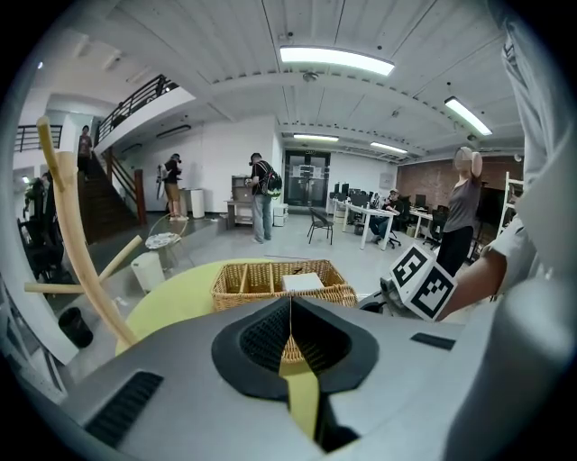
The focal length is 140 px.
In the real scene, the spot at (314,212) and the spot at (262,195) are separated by 98.9 cm, point to point.
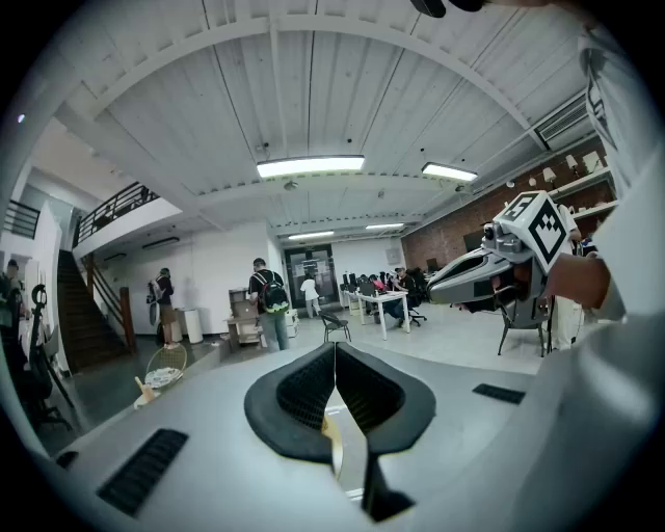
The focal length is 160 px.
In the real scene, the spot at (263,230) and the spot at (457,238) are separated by 521.4 cm, point to point.
